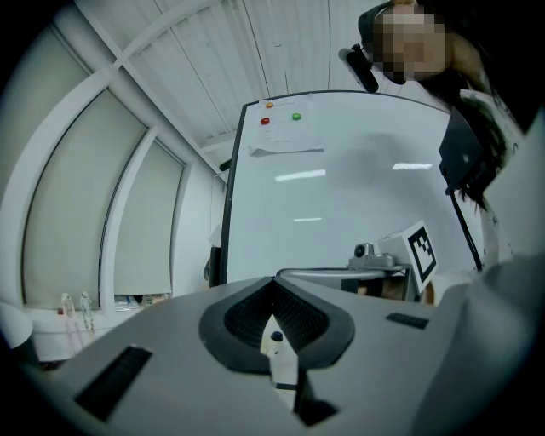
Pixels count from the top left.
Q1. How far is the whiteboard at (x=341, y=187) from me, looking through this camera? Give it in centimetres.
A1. 25.2 cm

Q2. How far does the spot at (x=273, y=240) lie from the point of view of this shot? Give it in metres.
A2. 0.260 m

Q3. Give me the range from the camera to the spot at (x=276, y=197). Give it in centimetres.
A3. 28.3 cm

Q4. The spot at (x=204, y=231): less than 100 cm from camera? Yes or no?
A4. no

